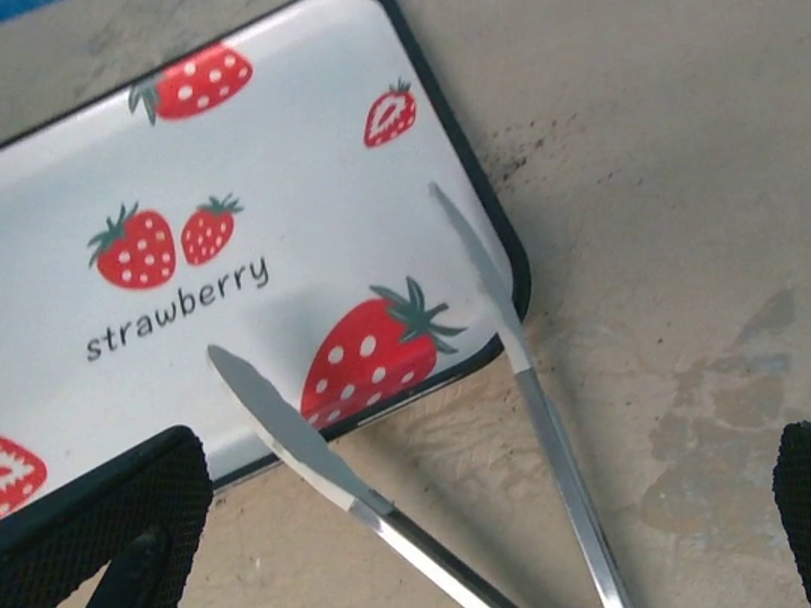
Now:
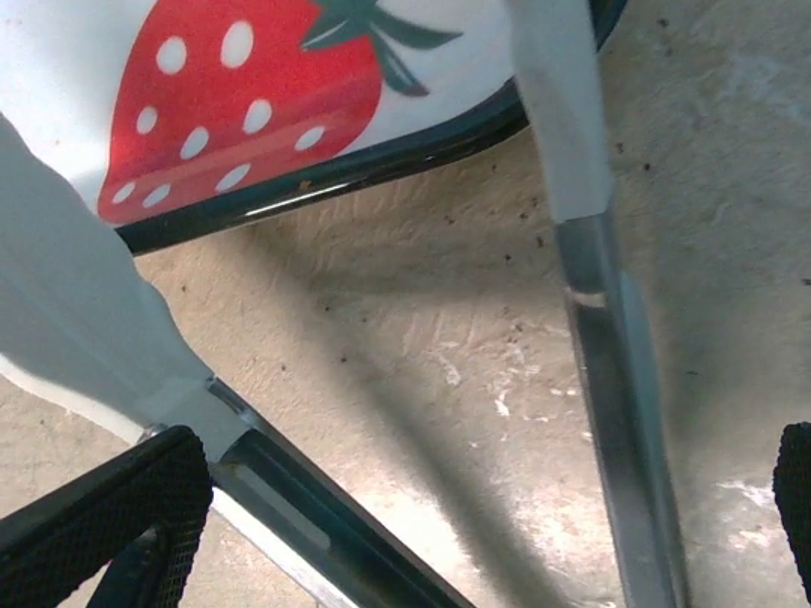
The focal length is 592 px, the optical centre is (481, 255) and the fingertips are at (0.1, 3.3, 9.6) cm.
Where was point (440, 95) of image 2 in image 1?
[462, 350]
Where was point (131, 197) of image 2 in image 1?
[319, 419]
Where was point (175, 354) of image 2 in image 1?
[353, 479]
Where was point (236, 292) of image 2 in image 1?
[366, 465]
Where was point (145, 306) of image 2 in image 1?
[338, 459]
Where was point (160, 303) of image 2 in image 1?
[341, 461]
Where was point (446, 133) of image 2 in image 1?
[466, 362]
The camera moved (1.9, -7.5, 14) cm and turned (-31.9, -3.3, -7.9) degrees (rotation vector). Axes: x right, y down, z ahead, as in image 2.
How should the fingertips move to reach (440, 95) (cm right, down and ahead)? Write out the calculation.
Same point in image 1: (462, 350)
Lens distortion: small
Corrected for the turn = (462, 350) rotated by (31.9, 3.3, 7.9) degrees = (507, 6)
Shift in y = 6 - 95 = -89 px
Pixels from centre = 6 - 255 = -249 px
Depth = (focal length * move down - pixels from centre * move ahead) / shift = (592 * (-7.5) - (-249) * 14) / (-89) = (-4440 - (-3486)) / (-89) = -954 / (-89) = 10.7 cm
Right of the camera = (x - centre x) * depth / focal length = (440 - 481) * 10.7 / 592 = -0.7 cm
Down from the camera = (y - centre y) * depth / focal length = (95 - 255) * 10.7 / 592 = -2.9 cm
Offset = (right, down, depth) - fingertips = (-0.7, -2.9, 10.7) - (0.1, 3.3, 9.6) = (-0.8, -6.2, 1.1) cm
Between the fingers? no
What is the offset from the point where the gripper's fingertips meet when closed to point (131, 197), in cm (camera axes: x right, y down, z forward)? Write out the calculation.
Same point in image 1: (319, 419)
Lens distortion: small
Corrected for the turn = (319, 419) rotated by (31.9, 3.3, 7.9) degrees = (356, 60)
Shift in x = 356 - 131 = 225 px
Pixels from centre = 356 - 481 = -125 px
Depth = (focal length * move right - pixels from centre * move ahead) / shift = (592 * 1.9 - (-125) * 14) / 225 = (1124.8 - (-1750)) / 225 = 2874.8 / 225 = 12.8 cm
Right of the camera = (x - centre x) * depth / focal length = (131 - 481) * 12.8 / 592 = -7.6 cm
Down from the camera = (y - centre y) * depth / focal length = (197 - 255) * 12.8 / 592 = -1.3 cm
Offset = (right, down, depth) - fingertips = (-7.6, -1.3, 12.8) - (0.1, 3.3, 9.6) = (-7.7, -4.6, 3.2) cm
Between the fingers? no
